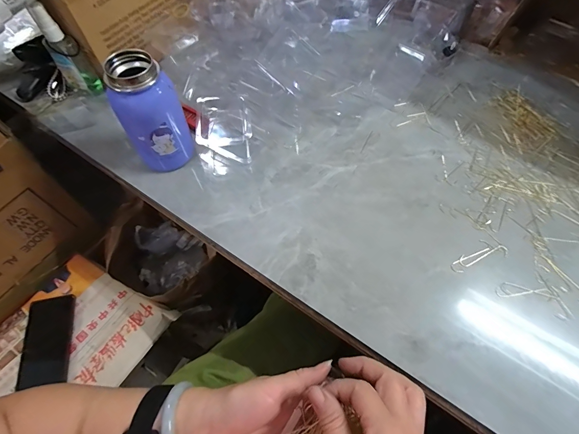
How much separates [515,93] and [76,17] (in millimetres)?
676

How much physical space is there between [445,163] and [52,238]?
2.443 ft

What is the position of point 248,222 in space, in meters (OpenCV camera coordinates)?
(-0.052, 0.007, 0.402)

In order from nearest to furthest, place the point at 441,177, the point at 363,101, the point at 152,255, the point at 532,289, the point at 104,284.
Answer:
the point at 532,289 → the point at 441,177 → the point at 363,101 → the point at 104,284 → the point at 152,255

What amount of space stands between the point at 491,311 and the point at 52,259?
31.32 inches

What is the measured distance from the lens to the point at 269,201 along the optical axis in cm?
42.0

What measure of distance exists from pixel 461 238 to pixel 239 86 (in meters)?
0.387

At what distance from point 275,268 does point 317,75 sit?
0.348 metres

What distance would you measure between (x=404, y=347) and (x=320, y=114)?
353 mm

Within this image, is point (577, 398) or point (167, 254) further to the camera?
point (167, 254)

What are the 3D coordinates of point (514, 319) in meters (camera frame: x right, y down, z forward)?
(0.248, 0.113, 0.348)

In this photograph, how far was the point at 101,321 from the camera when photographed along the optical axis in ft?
1.982

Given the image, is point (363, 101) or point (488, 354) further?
point (363, 101)

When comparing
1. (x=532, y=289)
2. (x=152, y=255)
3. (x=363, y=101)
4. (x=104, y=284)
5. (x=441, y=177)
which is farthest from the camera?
(x=152, y=255)

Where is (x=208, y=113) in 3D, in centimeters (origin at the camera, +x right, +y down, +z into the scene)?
(-12.2, -15.7, 46.9)

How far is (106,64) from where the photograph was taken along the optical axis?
33.8cm

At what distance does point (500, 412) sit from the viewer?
1.002 ft

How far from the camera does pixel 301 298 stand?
1.169 feet

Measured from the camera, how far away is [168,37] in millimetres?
543

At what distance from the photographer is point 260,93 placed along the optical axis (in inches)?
19.52

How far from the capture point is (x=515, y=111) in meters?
0.504

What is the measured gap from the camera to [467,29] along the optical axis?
0.609m

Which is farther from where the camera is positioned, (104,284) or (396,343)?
(104,284)
